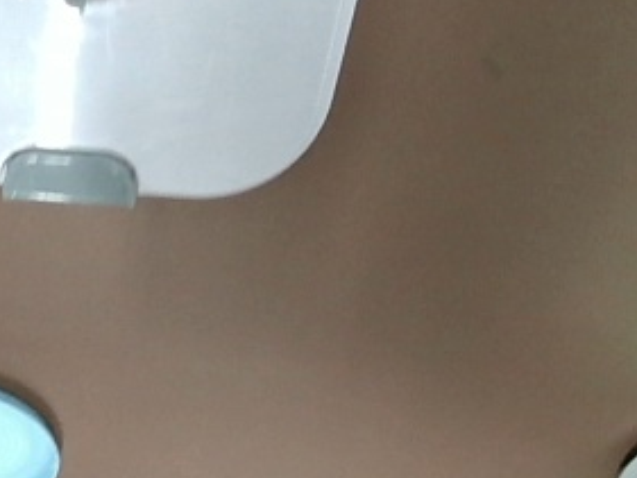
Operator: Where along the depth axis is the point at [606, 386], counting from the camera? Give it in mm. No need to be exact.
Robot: 807 millimeters
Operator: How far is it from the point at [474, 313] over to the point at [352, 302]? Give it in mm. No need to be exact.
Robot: 102 millimeters
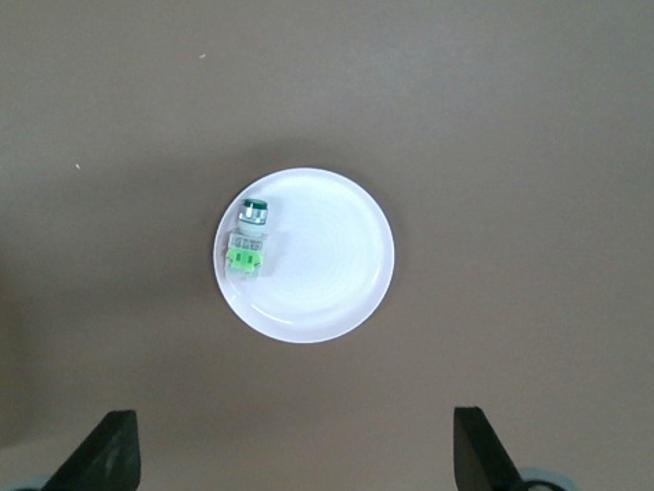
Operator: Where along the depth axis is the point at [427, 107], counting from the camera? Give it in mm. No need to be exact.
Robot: 538 millimeters
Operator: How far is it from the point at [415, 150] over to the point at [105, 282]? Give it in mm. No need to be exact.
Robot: 352 millimeters
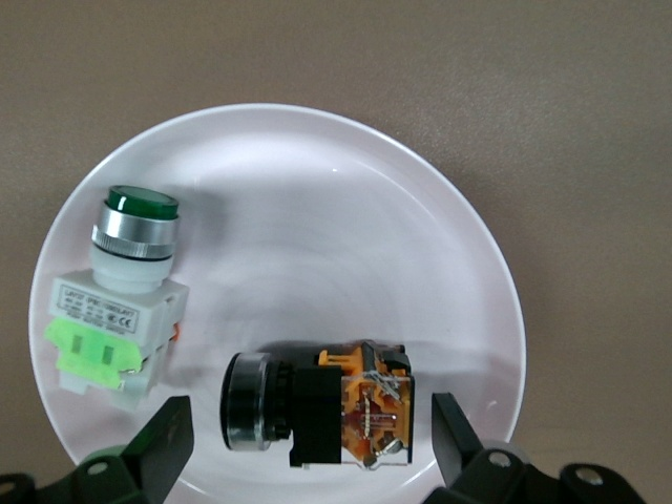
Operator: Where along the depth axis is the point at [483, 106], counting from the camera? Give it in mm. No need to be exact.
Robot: 145 millimeters
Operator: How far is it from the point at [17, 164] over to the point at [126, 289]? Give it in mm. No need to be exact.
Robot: 77 millimeters
